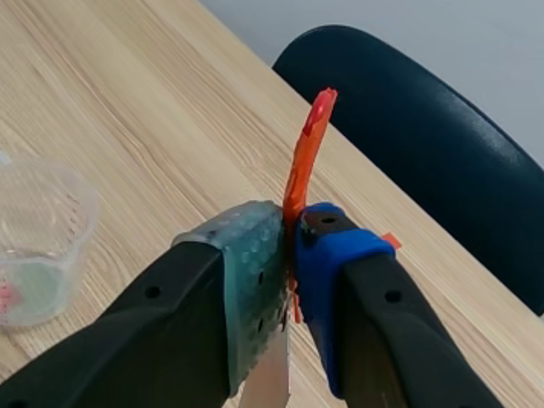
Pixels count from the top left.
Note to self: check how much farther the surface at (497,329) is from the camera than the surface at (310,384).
About 8.7 centimeters.
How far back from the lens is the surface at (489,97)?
Close to 114.4 centimeters.
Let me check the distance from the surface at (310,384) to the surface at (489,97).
It comes to 87.1 centimeters.
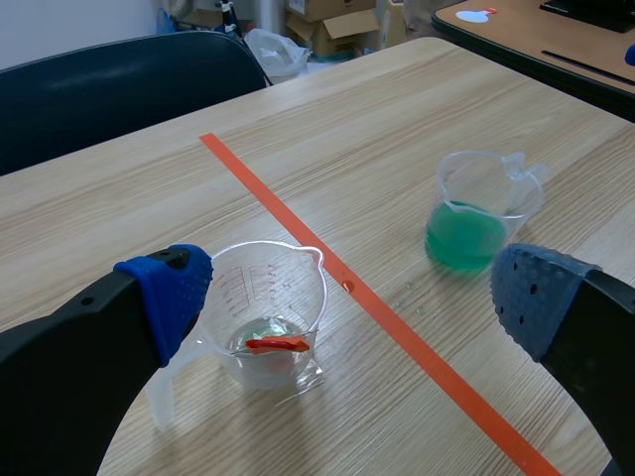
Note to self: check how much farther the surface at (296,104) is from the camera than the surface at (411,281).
About 21.2 centimeters.
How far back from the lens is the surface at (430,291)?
Close to 37.0 centimeters.
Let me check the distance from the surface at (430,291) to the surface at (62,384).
It comes to 33.7 centimeters.
